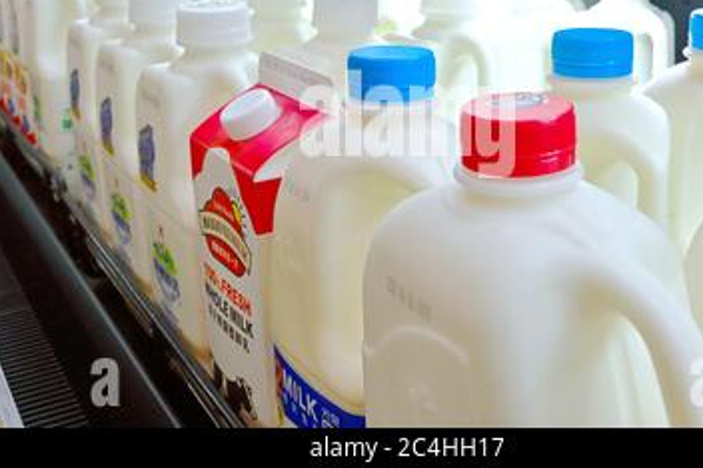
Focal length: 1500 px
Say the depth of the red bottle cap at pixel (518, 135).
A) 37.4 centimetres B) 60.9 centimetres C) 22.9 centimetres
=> B
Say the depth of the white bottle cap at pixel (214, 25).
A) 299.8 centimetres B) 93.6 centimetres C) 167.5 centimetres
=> B
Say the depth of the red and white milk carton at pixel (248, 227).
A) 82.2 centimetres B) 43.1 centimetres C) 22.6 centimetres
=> A
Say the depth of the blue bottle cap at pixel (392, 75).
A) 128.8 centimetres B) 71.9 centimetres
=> B
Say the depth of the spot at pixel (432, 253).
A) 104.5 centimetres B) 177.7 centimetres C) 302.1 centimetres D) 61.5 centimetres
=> D
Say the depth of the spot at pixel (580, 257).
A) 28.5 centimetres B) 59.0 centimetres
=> B
